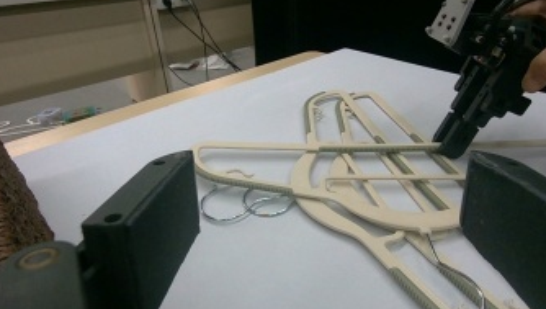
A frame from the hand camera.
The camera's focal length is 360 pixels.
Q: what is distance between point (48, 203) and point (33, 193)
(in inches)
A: 0.9
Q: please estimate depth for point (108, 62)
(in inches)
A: 59.5
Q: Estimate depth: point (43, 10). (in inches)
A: 51.5
